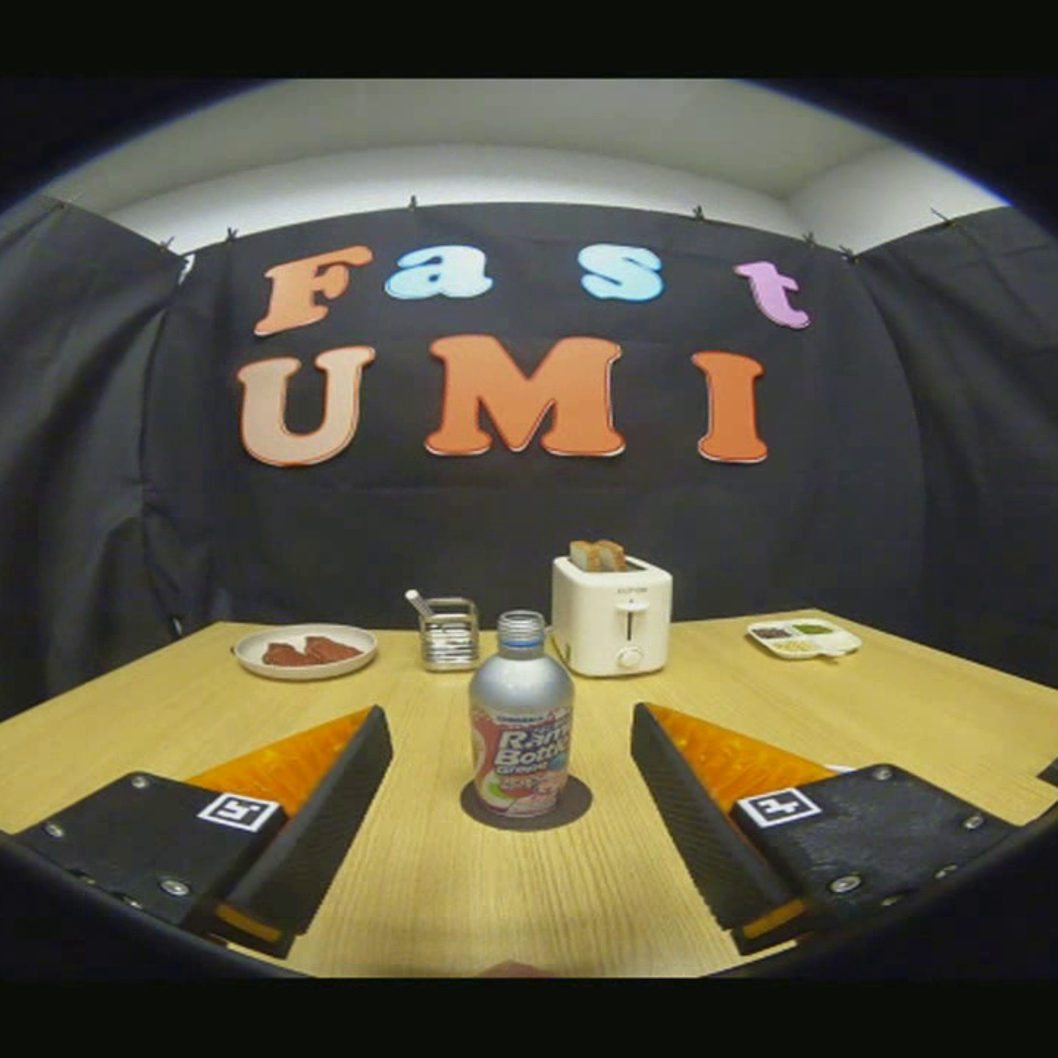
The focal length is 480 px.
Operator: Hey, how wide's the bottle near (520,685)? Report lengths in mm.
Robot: 65 millimetres
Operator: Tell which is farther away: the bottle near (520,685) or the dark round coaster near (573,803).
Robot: the dark round coaster
